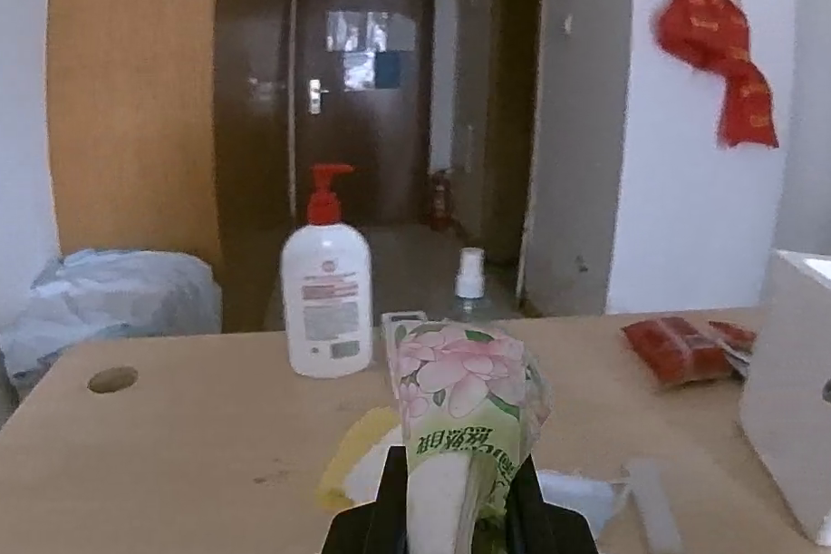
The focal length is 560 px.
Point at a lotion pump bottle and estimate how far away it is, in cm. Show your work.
Pixel: (326, 306)
Edges: (321, 163), (330, 377)
Span in the image = sqrt((330 - 321)^2 + (377 - 163)^2) = 214 px
Physical span: about 19.8 cm
Distance = focal length * physical span / span in the image = 560 * 19.8 / 214 = 51.8 cm
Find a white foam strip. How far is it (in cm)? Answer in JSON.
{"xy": [657, 510], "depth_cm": 35.5}
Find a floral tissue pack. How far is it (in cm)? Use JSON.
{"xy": [464, 405], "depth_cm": 10.3}
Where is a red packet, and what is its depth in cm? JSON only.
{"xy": [680, 351], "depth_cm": 52.5}
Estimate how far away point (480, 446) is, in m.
0.10
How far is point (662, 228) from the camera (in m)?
1.79
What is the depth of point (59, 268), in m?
1.42
